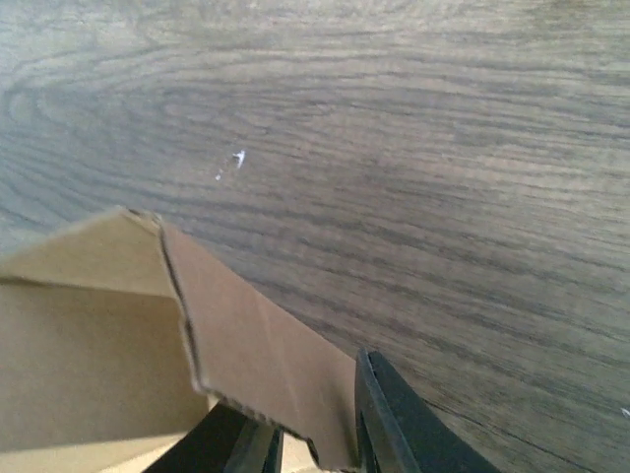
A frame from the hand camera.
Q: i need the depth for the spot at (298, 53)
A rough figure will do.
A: 0.24 m
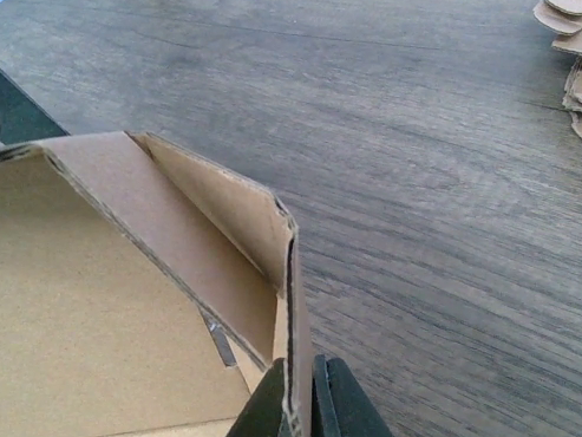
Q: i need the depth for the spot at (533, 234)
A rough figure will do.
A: 0.20 m
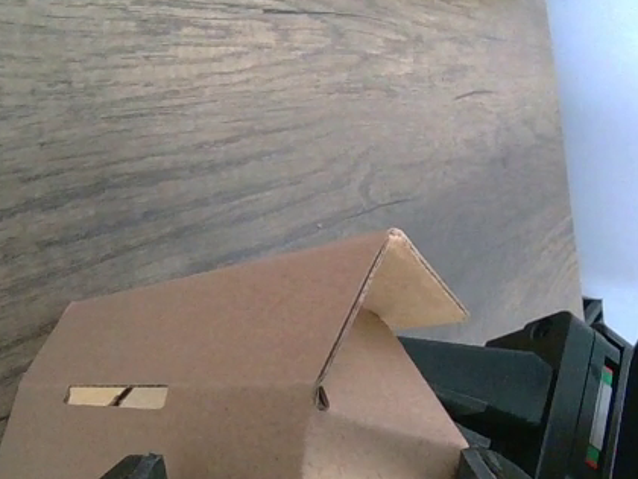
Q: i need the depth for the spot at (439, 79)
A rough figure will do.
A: 0.41 m
